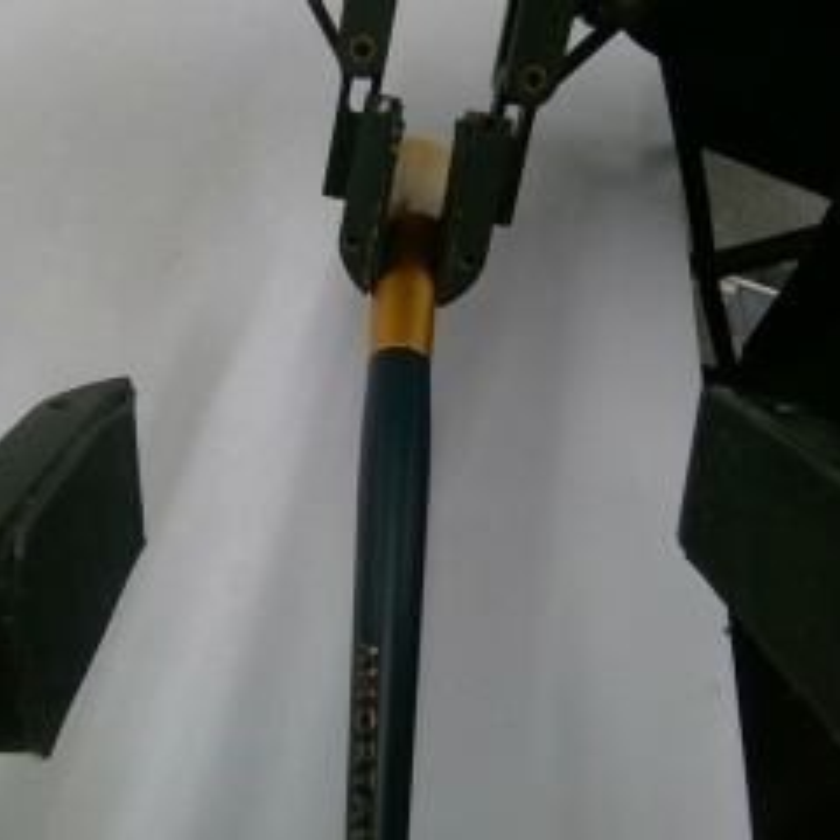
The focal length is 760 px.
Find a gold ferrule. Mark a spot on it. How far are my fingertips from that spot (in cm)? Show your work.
Where the fingertips would meet: pixel (404, 433), depth ≈ 11.2 cm
Gold ferrule: pixel (411, 250), depth ≈ 16.5 cm
Forward = object depth − fingertip depth = 16.5 − 11.2 = 5.3 cm
Right of the fingertips ≈ 0.6 cm
Down from the fingertips ≈ -3.9 cm
Straight-line distance = √(forward² + right² + down²) = √(5.3² + 0.6² + (-3.9)²) = 6.6 cm
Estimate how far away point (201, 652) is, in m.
0.195
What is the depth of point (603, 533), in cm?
24.2
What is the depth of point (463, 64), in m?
0.369
